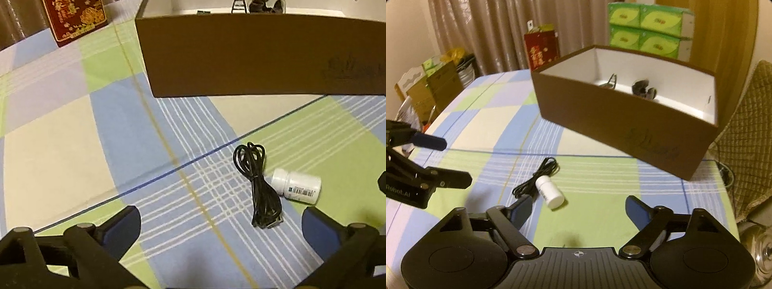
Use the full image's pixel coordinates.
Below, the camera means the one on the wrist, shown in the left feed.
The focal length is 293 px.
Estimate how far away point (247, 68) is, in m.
0.331
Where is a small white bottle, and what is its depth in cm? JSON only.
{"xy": [297, 184], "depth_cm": 26.3}
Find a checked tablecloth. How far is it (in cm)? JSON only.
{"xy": [70, 145], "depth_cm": 32.4}
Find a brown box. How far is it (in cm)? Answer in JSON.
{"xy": [275, 62], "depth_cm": 32.5}
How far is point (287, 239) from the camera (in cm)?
25.4
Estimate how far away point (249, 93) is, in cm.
36.7
